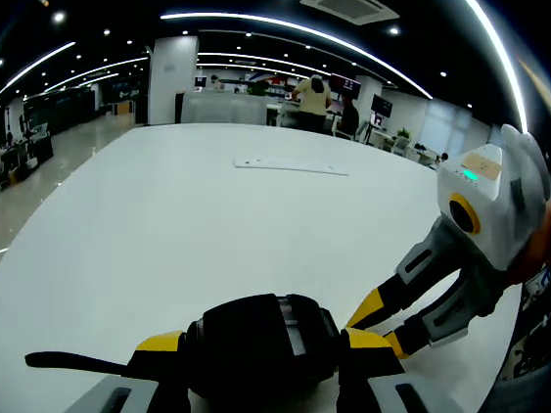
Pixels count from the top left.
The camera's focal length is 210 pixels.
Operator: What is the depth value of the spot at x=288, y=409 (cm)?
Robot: Approximately 9.2cm
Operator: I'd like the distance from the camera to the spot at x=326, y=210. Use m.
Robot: Approximately 0.329m
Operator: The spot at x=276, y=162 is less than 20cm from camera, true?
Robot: No
